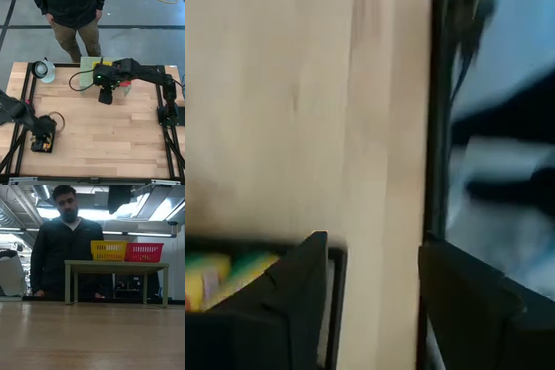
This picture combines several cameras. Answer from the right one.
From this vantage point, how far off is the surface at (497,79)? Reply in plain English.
Along the camera's viewing axis, the surface at (497,79) is 38.2 centimeters out.

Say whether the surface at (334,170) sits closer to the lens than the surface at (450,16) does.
Yes.

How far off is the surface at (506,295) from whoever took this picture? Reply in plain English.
The photo places the surface at (506,295) at a depth of 6.8 centimeters.

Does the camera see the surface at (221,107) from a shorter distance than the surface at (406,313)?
Yes.

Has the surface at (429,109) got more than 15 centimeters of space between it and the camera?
Yes.

